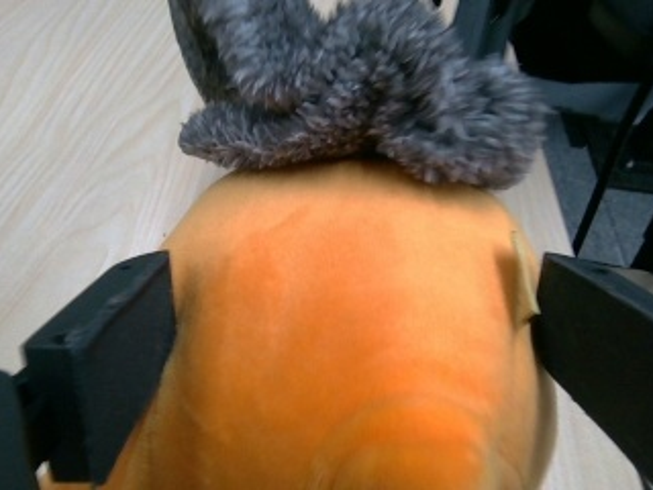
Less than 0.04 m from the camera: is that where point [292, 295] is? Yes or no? No
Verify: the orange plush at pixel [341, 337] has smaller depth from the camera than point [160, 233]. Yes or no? Yes
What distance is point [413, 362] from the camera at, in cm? Around 7.3 cm
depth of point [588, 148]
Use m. Around 1.337 m
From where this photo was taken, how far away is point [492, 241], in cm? Around 9.1 cm
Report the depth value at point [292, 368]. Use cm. Around 7.7 cm
